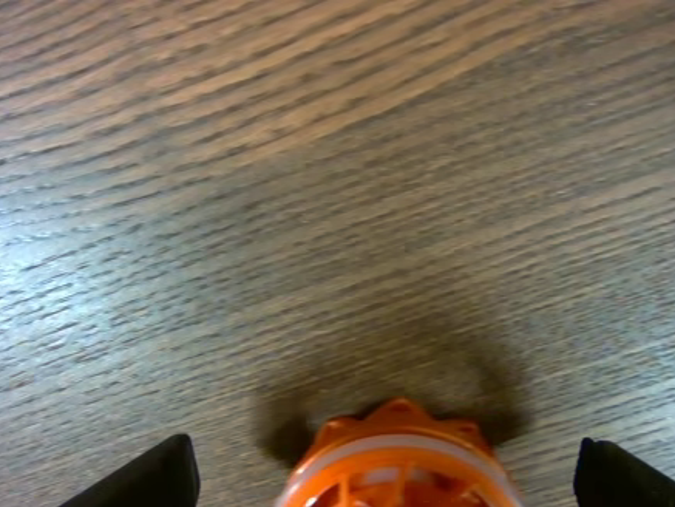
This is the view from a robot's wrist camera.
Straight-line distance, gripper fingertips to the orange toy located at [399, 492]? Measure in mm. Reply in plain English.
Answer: The gap from the gripper tips to the orange toy located at [399, 492] is around 10 millimetres.
